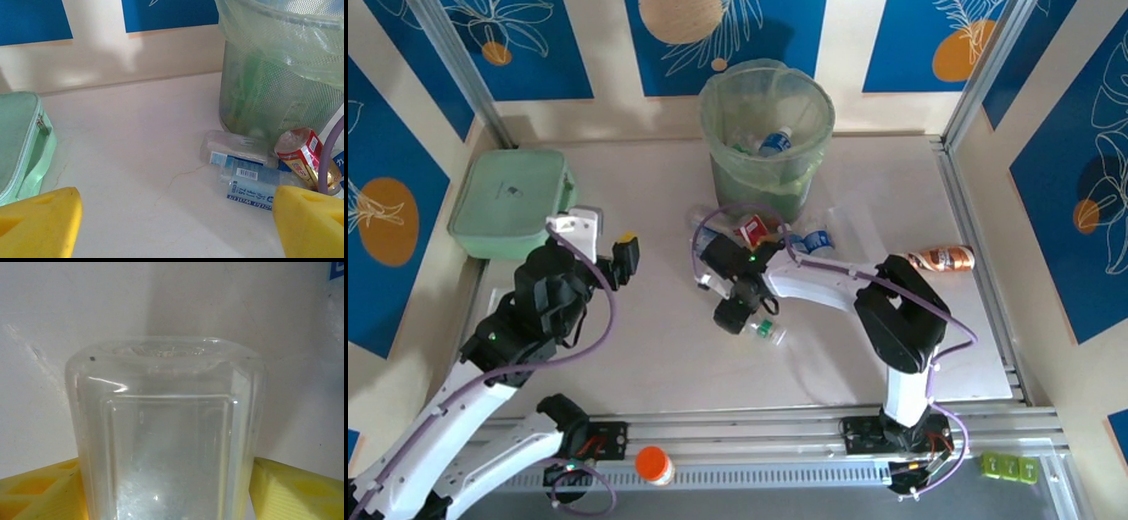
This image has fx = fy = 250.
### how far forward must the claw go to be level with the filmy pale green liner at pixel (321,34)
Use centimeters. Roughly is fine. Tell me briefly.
22 centimetres ahead.

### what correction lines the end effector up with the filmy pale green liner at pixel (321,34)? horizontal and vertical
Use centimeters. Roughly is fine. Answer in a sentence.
I'd say 17 centimetres right and 3 centimetres up.

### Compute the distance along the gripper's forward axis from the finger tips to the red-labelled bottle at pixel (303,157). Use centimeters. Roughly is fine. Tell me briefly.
22 centimetres along the approach axis.

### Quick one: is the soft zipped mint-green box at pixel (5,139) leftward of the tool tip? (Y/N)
Y

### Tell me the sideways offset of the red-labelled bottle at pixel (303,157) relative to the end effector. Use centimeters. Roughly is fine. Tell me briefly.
Maybe 19 centimetres right.

